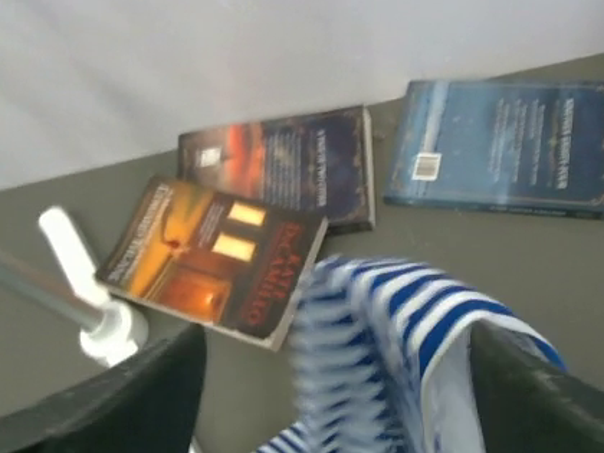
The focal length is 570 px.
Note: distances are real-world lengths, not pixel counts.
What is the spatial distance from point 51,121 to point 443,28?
0.432 metres

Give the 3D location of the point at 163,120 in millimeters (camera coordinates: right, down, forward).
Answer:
(-153, -118, 647)

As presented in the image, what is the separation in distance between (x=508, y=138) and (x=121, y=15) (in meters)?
0.379

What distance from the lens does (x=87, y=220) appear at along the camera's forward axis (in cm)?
66.1

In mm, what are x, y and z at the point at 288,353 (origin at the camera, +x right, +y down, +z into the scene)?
(-12, 112, 496)

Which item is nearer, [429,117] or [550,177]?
[550,177]

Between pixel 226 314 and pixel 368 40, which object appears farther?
pixel 368 40

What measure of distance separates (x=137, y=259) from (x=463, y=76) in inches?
15.30

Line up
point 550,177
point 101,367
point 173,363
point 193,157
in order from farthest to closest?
point 193,157 → point 101,367 → point 550,177 → point 173,363

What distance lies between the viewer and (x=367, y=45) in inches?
22.45

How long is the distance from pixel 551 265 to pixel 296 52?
1.050ft

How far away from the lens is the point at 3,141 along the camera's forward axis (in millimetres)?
670

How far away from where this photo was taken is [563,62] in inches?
23.12

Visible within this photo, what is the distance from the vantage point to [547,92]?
54.5cm

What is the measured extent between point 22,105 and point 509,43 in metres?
0.515

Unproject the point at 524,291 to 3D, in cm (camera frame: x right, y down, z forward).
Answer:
(18.9, 5.5, 46.2)

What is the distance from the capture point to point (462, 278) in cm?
48.5

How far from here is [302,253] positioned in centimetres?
51.6

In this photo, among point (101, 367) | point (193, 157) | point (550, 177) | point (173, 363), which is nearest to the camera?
point (173, 363)

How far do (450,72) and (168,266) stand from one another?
35.4 cm

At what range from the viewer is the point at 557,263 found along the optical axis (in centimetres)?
46.6

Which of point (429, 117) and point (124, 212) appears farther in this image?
point (124, 212)

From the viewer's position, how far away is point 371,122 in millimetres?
611
